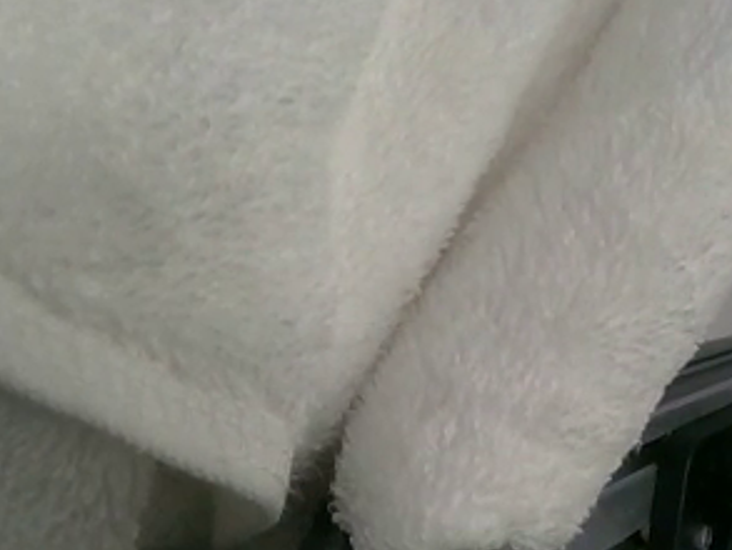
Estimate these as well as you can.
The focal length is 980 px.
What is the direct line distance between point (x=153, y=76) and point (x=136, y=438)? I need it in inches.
~1.8 in

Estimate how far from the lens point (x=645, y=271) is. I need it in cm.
~14.8 cm

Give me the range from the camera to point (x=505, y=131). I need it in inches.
~6.5 in

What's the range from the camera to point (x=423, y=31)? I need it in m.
~0.155 m

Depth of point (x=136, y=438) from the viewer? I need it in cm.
~12.5 cm

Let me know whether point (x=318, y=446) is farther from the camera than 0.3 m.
no

